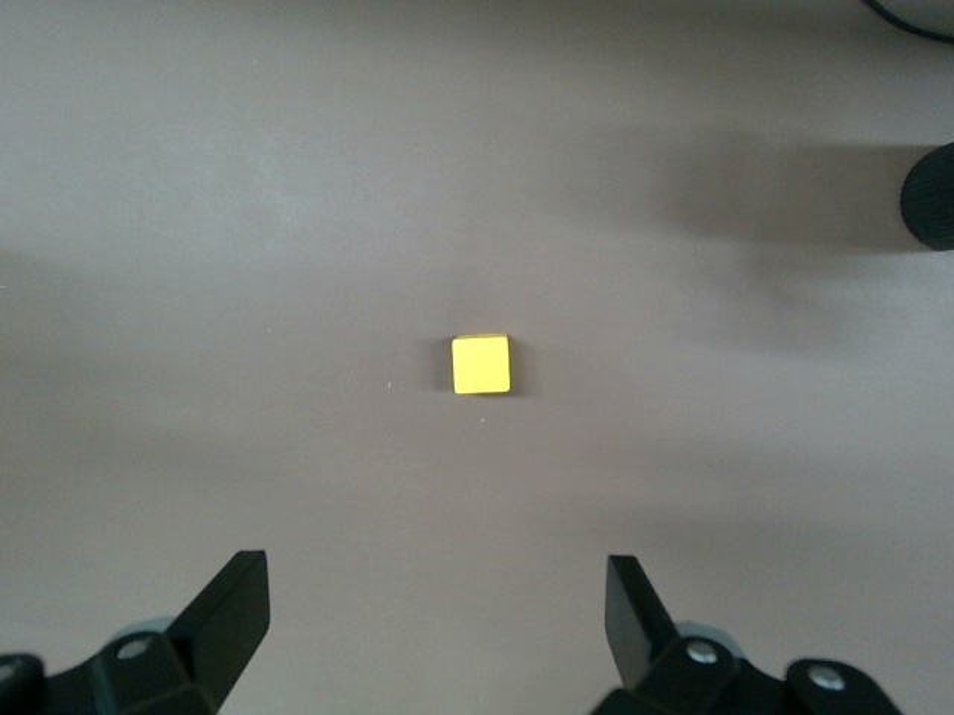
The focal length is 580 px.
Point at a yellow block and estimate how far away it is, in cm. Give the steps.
Pixel: (482, 356)
Opposite edges: (479, 336), (482, 393)
Size in pixels = √((482 - 479)² + (393 - 336)²) = 57 px
Actual size ≈ 5.0 cm
Distance from the camera = focal length × actual size / size in pixels = 580 × 5.0 / 57 = 50.9 cm
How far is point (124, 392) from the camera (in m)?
0.585
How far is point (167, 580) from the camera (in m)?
0.609
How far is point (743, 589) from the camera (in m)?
0.577
